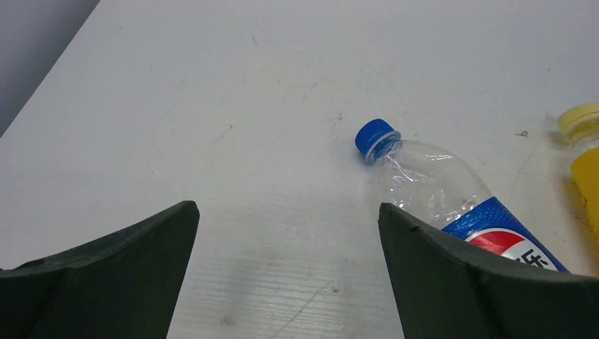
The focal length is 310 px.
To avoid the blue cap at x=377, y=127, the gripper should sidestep left.
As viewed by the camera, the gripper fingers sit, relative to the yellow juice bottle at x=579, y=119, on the left.
